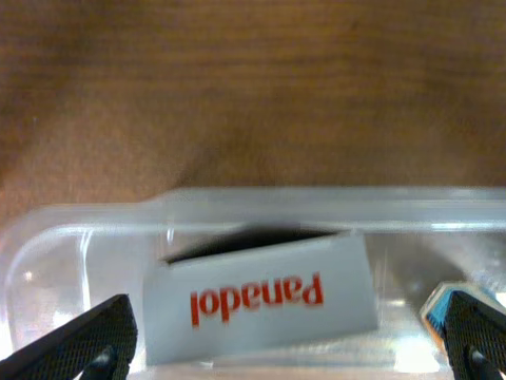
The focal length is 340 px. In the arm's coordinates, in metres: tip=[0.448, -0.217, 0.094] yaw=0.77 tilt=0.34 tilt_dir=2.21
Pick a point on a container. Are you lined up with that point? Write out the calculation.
Container: at (71, 257)
Where the gripper would land: (289, 312)
Error right in the picture ~ -0.121 m
Error up in the picture ~ -0.017 m (as if seen from straight overhead; perspective puts the point's pixel above the landing spot)
Picture right, in the arm's axes = (cos(yaw), sin(yaw)) = (cos(0.77), sin(0.77)) = (0.718, 0.696)
Picture up, in the arm's axes = (-sin(yaw), cos(yaw)) = (-0.696, 0.718)
Move = error right * picture right + error up * picture up = -0.121 * (0.718, 0.696) + (-0.017) * (-0.696, 0.718) = (-0.075, -0.096) m
Goal = tip + move = (0.448, -0.217) + (-0.075, -0.096) = (0.373, -0.313) m
Length of the move = sqrt((-0.075)**2 + (-0.096)**2) = 0.122 m
Lined up (within 0.02 m)? 0.122 >= 0.02, so no
